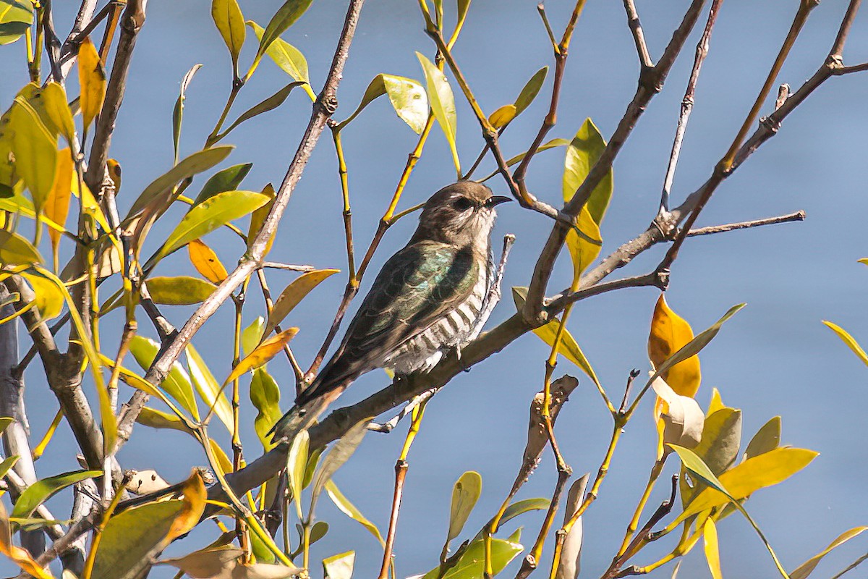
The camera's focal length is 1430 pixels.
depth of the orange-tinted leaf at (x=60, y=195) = 66.2 cm.
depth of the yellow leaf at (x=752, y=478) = 65.6 cm.
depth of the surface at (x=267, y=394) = 78.2 cm.
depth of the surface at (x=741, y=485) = 65.8 cm.
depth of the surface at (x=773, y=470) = 65.2 cm.
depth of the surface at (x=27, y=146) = 63.5 cm.
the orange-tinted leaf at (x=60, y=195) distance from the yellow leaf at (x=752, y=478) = 34.5 cm.
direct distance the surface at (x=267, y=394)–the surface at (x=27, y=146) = 21.0 cm.
